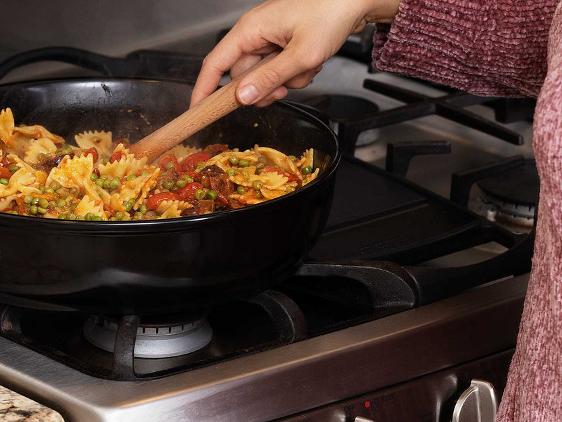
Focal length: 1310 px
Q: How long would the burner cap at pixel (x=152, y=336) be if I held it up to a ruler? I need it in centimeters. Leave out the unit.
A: 8.4
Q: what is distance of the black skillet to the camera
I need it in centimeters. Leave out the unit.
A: 77.6
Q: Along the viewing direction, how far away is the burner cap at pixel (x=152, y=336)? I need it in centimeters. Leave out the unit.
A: 86.0
